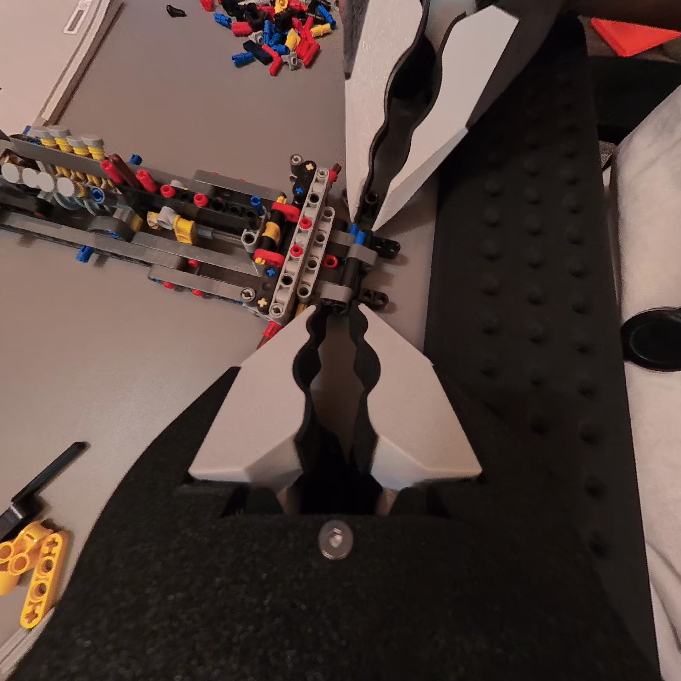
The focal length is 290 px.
Need depth of the plain grey tabletop at (154, 368) from the camera. Answer: I'd estimate 5.8 inches.
is the black perforated panel at (534, 294) behind the surface at (121, 44) depth-wise
Return a boolean. Answer: false
What is the distance between the camera and the surface at (510, 117)? Answer: About 7.3 inches.
Between the black perforated panel at (534, 294) and the plain grey tabletop at (154, 368), how far is it? Answer: Looks like 7.9 inches.
I'd like to know how much farther the surface at (479, 297) is than the surface at (283, 442) from where the camera is. Answer: Something like 3.0 inches.
Compare the depth of the surface at (129, 13) and the surface at (173, 412); which is closer to the camera? Answer: The surface at (173, 412) is closest.
Does the surface at (562, 185) lie beyond 10 inches of the camera? Return a boolean. Answer: false
